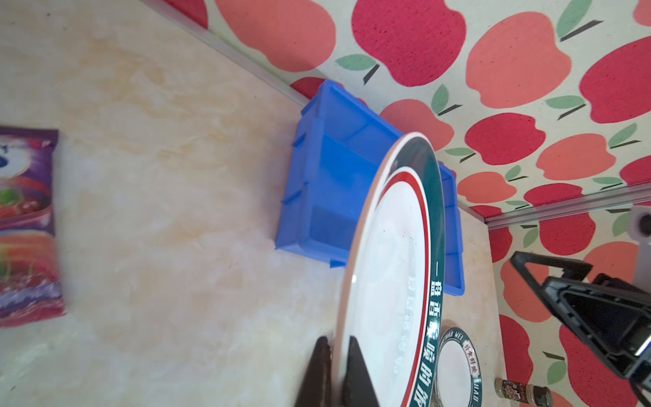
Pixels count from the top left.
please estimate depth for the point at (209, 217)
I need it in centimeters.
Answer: Maybe 34 centimeters.
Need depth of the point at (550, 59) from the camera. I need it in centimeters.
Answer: Its depth is about 40 centimeters.
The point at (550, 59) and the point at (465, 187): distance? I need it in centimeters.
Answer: roughly 39 centimeters
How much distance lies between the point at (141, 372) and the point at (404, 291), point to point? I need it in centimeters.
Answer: Looks like 27 centimeters.
